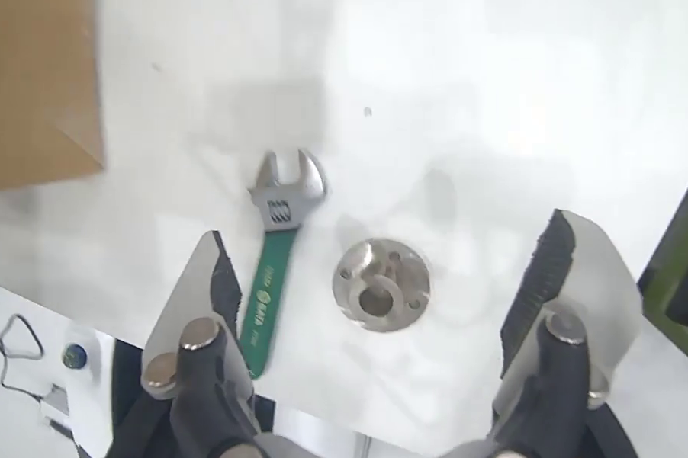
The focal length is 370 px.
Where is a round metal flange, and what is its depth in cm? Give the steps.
Position in the image: (380, 283)
Edge pixels: (341, 257), (423, 312)
Apparent span = √((423 − 341)² + (312 − 257)²) = 99 px
Physical span ≈ 5.6 cm
Depth = focal length × physical span ÷ apparent span = 370 × 5.6 ÷ 99 = 20.9 cm
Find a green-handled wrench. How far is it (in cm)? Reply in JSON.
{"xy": [276, 254], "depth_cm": 21.4}
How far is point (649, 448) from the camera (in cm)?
92.2
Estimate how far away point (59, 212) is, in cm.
24.5
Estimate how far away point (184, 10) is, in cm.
19.1
